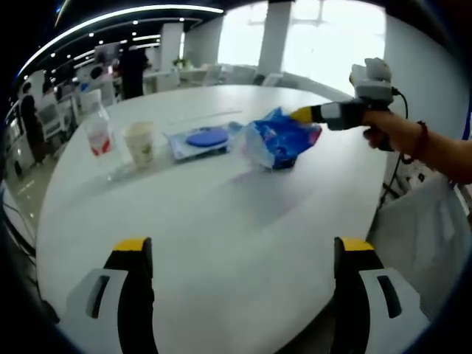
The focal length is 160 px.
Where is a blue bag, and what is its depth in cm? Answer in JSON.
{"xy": [280, 139], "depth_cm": 23.7}
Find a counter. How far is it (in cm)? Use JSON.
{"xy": [220, 214], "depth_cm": 22.3}
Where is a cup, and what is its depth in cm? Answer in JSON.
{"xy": [139, 142], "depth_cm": 23.4}
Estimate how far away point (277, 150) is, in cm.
23.4
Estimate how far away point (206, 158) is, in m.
0.324
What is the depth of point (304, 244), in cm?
19.4
